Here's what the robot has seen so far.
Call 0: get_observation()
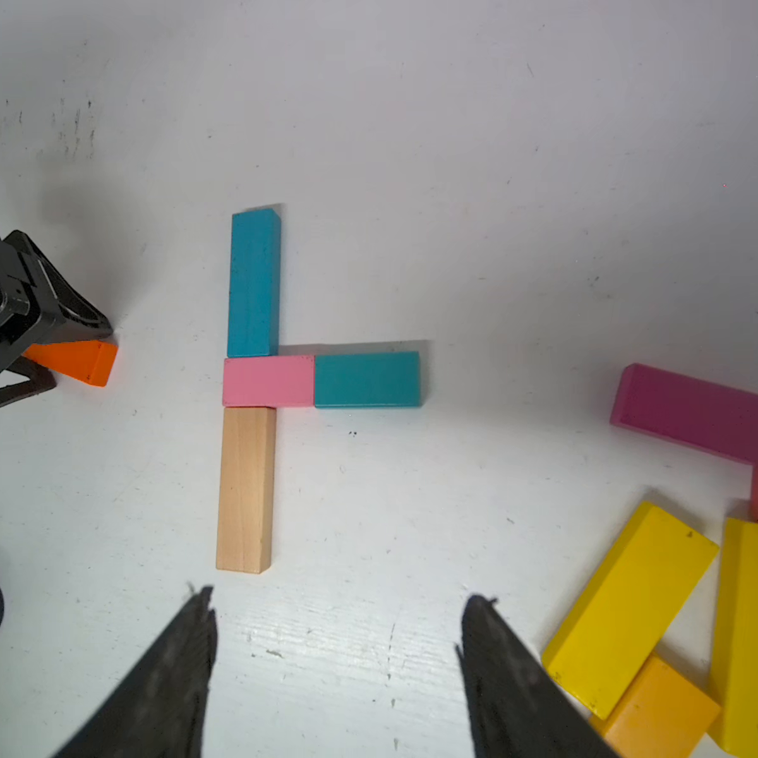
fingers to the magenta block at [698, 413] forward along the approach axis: 11 centimetres
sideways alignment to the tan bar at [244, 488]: left: 5 centimetres
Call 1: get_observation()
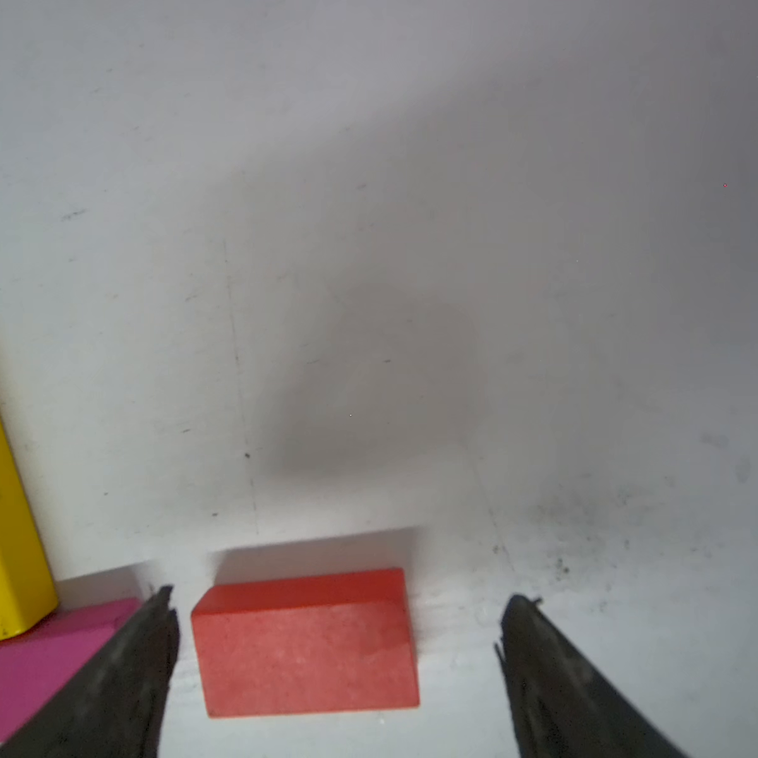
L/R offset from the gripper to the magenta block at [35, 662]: left: 9 centimetres
